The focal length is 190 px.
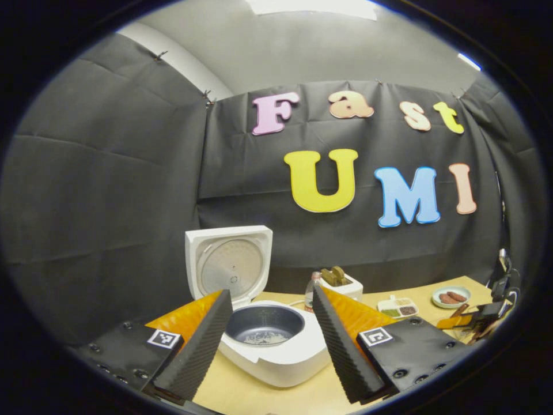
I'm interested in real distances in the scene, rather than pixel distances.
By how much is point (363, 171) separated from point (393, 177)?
0.154m

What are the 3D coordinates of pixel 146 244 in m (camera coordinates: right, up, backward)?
(-0.556, -0.176, -0.627)

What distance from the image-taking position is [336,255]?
0.779 m

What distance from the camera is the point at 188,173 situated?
3.135 ft

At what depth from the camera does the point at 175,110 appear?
0.829 meters

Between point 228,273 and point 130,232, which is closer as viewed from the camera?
point 228,273

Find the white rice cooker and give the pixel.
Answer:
(283,359)

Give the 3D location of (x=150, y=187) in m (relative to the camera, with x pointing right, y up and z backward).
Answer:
(-0.569, 0.107, -0.688)

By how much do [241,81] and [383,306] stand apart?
3.272 m

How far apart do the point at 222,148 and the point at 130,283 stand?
967mm

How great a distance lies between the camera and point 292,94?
953 mm

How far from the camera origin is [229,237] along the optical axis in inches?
17.26

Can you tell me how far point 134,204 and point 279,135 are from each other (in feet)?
2.677

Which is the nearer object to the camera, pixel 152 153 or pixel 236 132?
pixel 152 153

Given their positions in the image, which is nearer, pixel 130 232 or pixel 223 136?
pixel 130 232

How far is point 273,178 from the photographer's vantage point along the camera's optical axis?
35.65 inches

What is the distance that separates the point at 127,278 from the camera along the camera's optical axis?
19.23 inches

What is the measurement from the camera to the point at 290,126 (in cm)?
92.7
